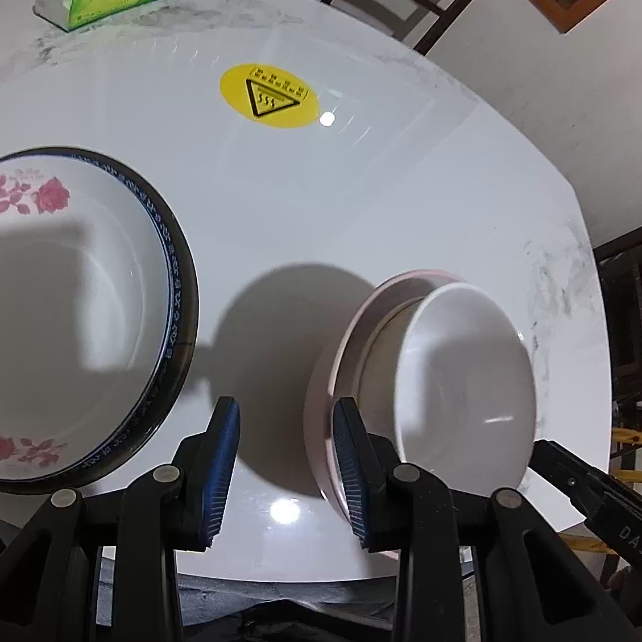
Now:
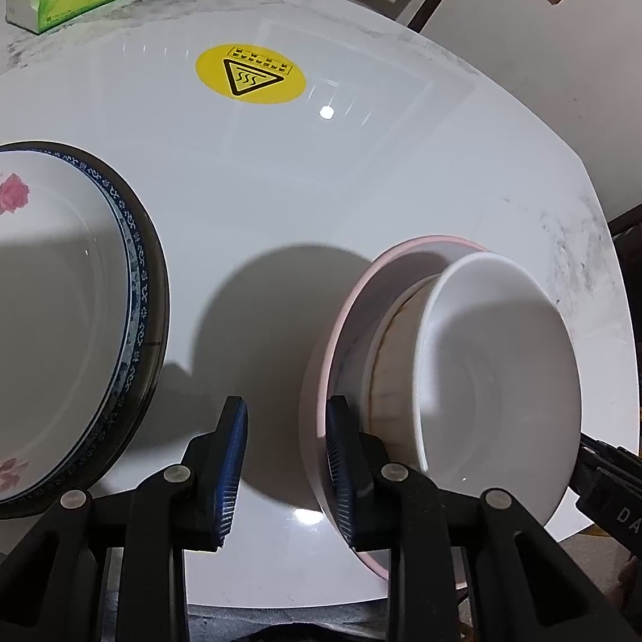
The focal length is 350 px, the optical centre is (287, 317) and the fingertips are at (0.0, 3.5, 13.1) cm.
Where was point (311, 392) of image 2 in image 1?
[318, 394]
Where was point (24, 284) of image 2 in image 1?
[61, 282]
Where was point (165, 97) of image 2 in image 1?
[191, 113]
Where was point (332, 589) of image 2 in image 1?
[319, 571]
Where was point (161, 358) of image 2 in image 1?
[191, 357]
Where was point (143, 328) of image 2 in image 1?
[175, 330]
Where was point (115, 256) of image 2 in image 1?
[152, 264]
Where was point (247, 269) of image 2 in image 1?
[259, 283]
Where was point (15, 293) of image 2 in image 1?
[52, 289]
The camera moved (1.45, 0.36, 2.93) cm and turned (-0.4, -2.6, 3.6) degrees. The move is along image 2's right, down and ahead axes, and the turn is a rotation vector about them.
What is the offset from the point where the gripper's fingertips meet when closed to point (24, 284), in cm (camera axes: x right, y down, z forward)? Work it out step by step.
In image 1: (61, 282)
Lens distortion: too large to triangulate
Depth ≈ 14.3 cm
Right of the camera ≈ -13.6 cm
Down from the camera ≈ -1.7 cm
From the fingertips = (right, down, depth) - fingertips = (-13.6, -1.7, 14.3) - (0.0, 3.5, 13.1) = (-13.6, -5.2, 1.2) cm
Between the fingers? no
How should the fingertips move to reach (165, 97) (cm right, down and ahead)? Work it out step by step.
In image 1: (191, 113)
Lens distortion: too large to triangulate
Depth ≈ 21.3 cm
Right of the camera ≈ -9.1 cm
Down from the camera ≈ -16.5 cm
From the fingertips = (right, down, depth) - fingertips = (-9.1, -16.5, 21.3) - (0.0, 3.5, 13.1) = (-9.1, -20.0, 8.2) cm
Between the fingers? no
